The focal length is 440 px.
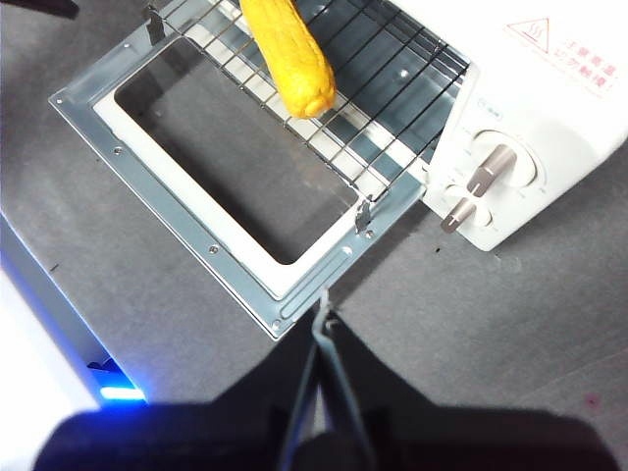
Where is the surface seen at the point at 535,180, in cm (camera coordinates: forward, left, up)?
(21.6, -10.4, 2.6)

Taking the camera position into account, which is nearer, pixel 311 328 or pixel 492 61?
pixel 311 328

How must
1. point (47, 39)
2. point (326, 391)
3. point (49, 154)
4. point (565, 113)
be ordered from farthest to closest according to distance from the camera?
point (47, 39) → point (49, 154) → point (565, 113) → point (326, 391)

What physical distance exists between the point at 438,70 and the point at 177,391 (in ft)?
1.14

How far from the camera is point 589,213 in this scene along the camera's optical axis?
36.8 cm

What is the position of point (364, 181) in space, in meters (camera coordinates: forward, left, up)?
(0.357, -0.035, 0.043)

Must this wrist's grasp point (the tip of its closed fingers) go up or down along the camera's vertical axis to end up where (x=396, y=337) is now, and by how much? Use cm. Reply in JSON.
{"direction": "down", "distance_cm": 5.6}

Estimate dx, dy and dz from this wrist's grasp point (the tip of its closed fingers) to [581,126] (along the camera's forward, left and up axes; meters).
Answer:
(0.042, -0.102, 0.069)

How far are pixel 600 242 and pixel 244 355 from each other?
11.89 inches

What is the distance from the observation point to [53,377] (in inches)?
14.21

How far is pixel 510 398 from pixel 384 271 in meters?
0.13

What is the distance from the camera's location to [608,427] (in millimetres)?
327

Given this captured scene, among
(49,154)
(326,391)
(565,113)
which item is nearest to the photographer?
(326,391)

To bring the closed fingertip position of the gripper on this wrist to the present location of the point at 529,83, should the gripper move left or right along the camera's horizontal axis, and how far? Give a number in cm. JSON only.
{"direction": "right", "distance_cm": 8.4}

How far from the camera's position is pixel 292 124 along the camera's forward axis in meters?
0.40

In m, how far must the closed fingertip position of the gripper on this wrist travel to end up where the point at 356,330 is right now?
0.23

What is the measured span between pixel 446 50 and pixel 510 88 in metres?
0.23

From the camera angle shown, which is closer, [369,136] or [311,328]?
[311,328]

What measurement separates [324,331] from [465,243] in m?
0.28

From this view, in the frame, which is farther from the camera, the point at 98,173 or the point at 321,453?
the point at 98,173

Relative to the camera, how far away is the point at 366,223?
1.111ft

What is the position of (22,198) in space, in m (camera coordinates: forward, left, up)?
(0.401, 0.271, 0.032)

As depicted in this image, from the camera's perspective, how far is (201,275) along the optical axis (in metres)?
0.38

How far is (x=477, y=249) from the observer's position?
366 mm

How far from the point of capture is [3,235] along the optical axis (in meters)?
0.40

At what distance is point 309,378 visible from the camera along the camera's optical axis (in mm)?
98

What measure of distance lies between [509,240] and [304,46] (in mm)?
223
